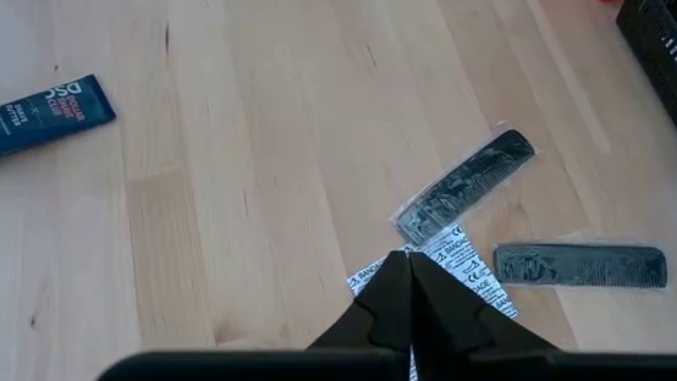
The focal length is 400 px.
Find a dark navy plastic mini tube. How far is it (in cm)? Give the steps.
Location: (66, 109)
Edges: (35, 94), (50, 139)
Size in pixels = √((50 − 35)² + (139 − 94)²) = 47 px
Actual size ≈ 3.5 cm
Depth = focal length × actual size ÷ size in pixels = 400 × 3.5 ÷ 47 = 29.8 cm
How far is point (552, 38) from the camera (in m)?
0.35
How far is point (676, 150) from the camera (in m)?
0.32
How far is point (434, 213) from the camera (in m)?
0.29
